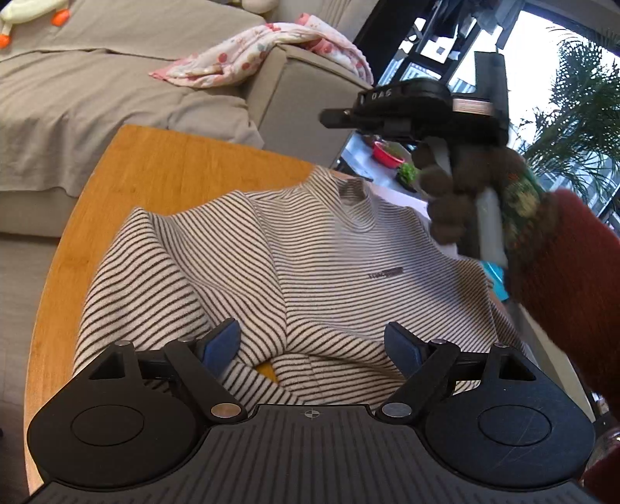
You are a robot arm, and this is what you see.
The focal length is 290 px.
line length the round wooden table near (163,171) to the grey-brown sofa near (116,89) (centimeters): 46.8
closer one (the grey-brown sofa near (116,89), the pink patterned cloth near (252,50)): grey-brown sofa
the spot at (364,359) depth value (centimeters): 16.3
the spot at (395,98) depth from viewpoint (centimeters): 17.4
